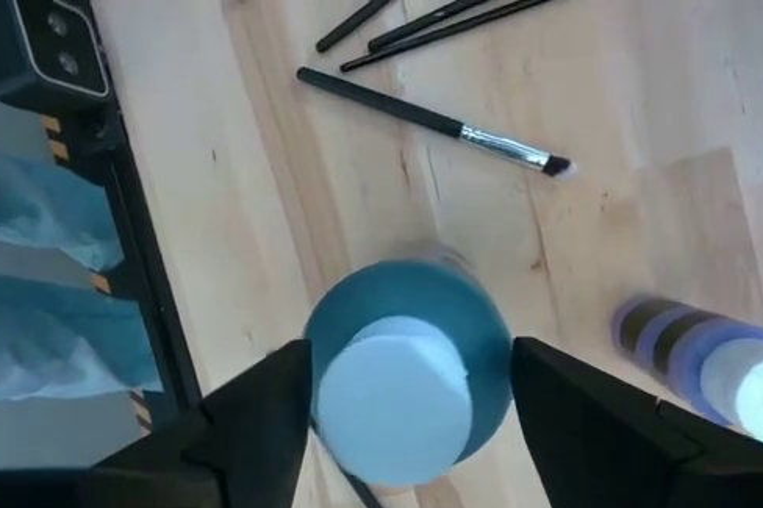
A time-of-flight sensor at the camera times light round trips. Which gives the longer round trip: the purple-striped bottle at (730, 368) or the teal white-capped bottle at (408, 368)?
the purple-striped bottle
Sorting the purple-striped bottle at (730, 368) and the teal white-capped bottle at (408, 368) by pixel x in descending order, which comes first, the teal white-capped bottle at (408, 368) or the purple-striped bottle at (730, 368)?
the purple-striped bottle
Would nudging the purple-striped bottle at (730, 368) a little to the left in the camera's view make the gap between the purple-striped bottle at (730, 368) and the gripper larger or smaller?
smaller
After exchanging the positions of the purple-striped bottle at (730, 368) and the teal white-capped bottle at (408, 368), would the camera see the teal white-capped bottle at (408, 368) as the nearer of the two?
no
